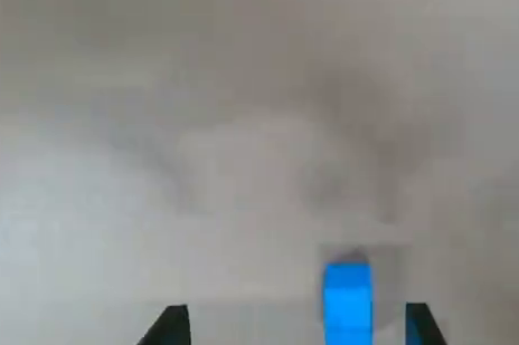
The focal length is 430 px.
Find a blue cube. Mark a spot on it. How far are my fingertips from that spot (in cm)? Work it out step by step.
Where the fingertips would meet: pixel (301, 311), depth ≈ 15.6 cm
Blue cube: pixel (349, 314), depth ≈ 17.0 cm
Ahead = object depth − fingertip depth = 17.0 − 15.6 = 1.4 cm
Right of the fingertips ≈ 1.8 cm
Down from the fingertips ≈ 0.6 cm
Straight-line distance = √(ahead² + right² + down²) = √(1.4² + 1.8² + 0.6²) = 2.4 cm
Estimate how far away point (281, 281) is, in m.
0.195
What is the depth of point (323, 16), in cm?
16.1
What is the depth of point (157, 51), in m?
0.168
